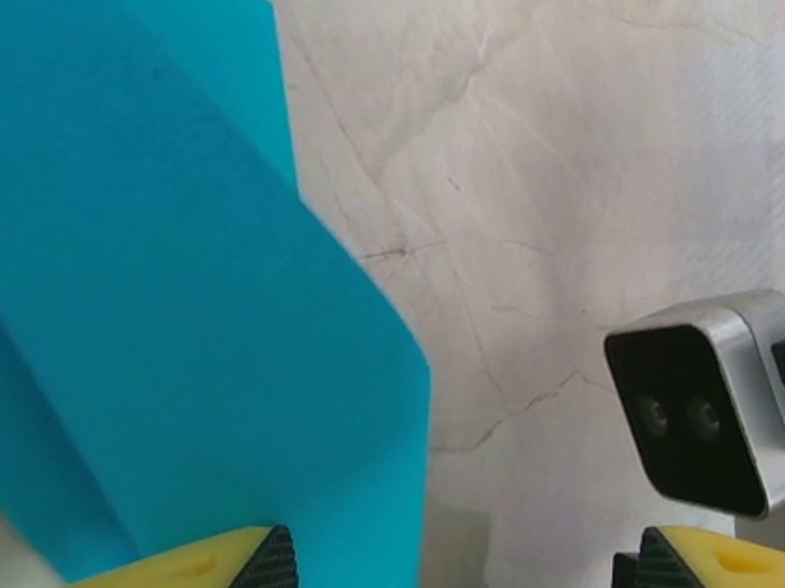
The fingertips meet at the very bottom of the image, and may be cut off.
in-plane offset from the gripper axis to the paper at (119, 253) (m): left: 0.046, up: 0.034
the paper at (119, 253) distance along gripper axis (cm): 2.1
